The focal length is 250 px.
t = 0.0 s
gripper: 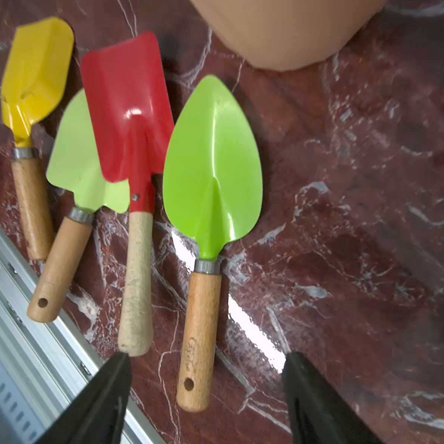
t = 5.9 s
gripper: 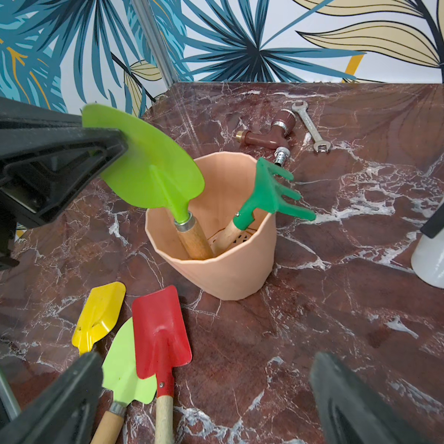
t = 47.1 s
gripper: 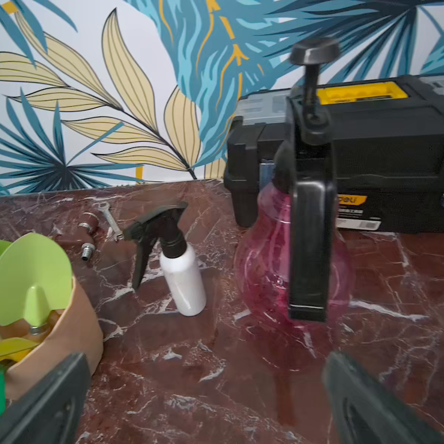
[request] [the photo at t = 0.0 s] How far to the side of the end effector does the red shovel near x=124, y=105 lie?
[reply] 2.5 inches left
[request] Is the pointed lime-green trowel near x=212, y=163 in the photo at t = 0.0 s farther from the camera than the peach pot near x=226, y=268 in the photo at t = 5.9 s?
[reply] no
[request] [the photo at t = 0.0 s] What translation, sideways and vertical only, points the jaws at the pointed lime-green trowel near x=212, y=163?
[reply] 0.1 inches right / 1.7 inches up
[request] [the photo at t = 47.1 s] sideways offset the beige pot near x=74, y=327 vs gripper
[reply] 5.9 inches left
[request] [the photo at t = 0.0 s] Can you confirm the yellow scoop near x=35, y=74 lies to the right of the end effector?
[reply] no
